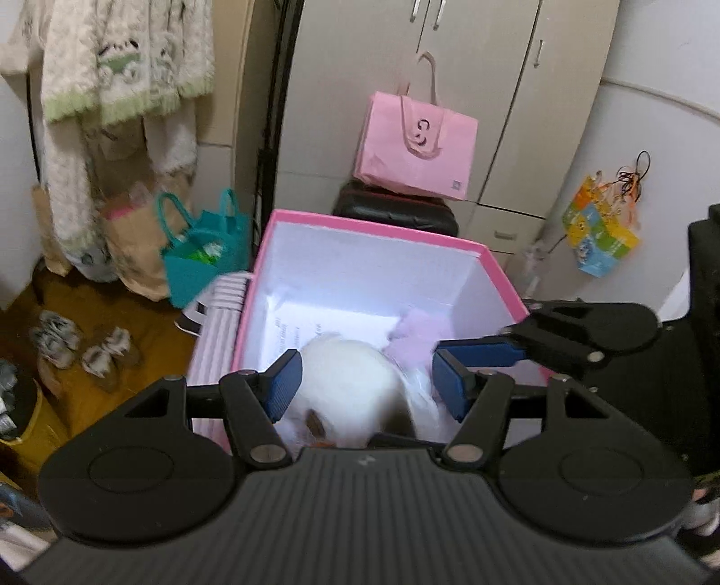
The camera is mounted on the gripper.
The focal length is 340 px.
**Question:** What is the depth value of point (310,17)? Answer in cm. No need to be exact.
**Answer:** 71

**Question:** How far does point (126,42) lie from the point of view of this shot? Answer in cm. No need to be exact.
**Answer:** 45

**Question:** Which object has the greater depth, point (436,313) or point (597,69)?
**Answer:** point (597,69)

**Question:** How far away from the viewer does point (306,107) sit? Answer in cm. No need to be exact.
**Answer:** 88

**Question:** farther from camera: point (323,333) than point (401,462)? Return a boolean.
**Answer:** true

